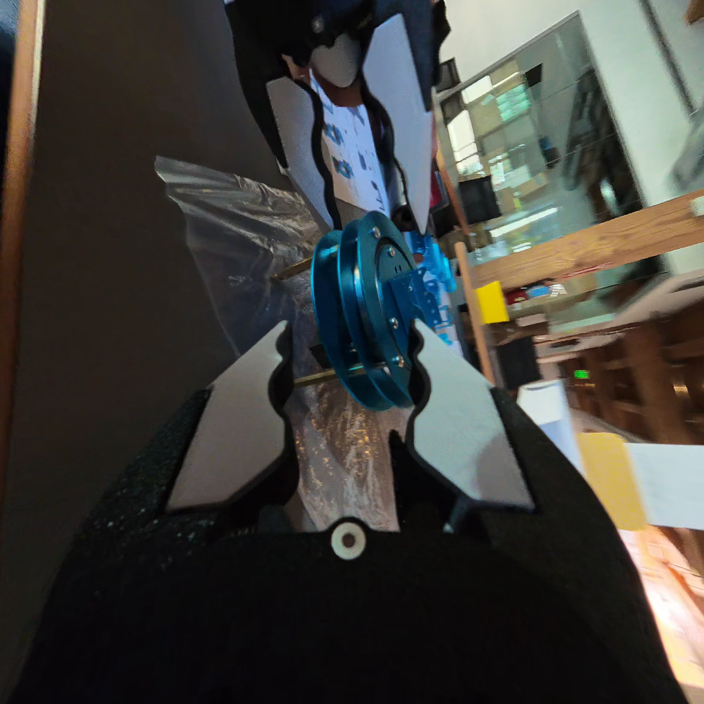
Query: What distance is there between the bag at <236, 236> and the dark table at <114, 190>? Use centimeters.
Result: Roughly 6.0 cm
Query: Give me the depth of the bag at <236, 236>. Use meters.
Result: Roughly 0.174 m
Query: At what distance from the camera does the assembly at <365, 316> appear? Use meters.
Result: Roughly 0.138 m
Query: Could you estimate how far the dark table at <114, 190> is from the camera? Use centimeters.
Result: Roughly 12.2 cm
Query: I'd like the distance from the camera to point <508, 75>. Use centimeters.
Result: Roughly 412.2 cm
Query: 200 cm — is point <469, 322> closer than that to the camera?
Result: Yes
